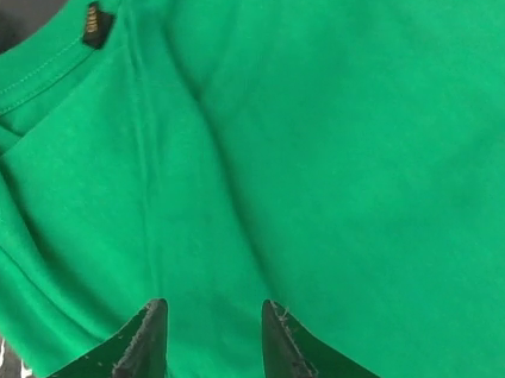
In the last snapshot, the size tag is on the left.
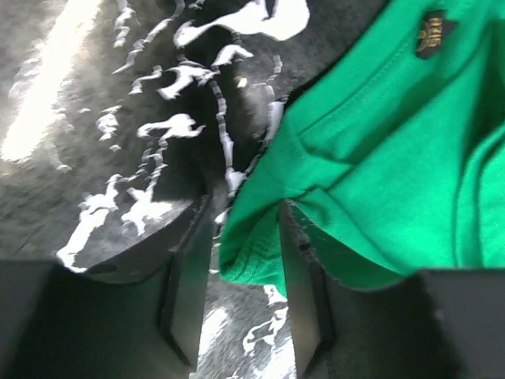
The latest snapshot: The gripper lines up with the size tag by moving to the right.
